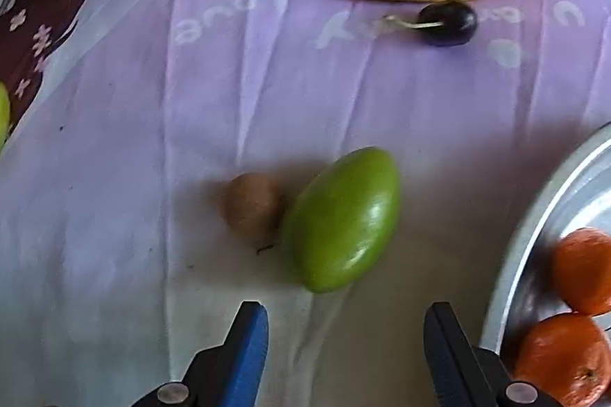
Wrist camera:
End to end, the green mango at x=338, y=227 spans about 48 mm.
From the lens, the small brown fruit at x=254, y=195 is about 148 mm away.
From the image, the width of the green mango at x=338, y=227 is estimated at 34 mm.
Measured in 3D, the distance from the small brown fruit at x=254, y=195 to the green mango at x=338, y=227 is 33 mm.
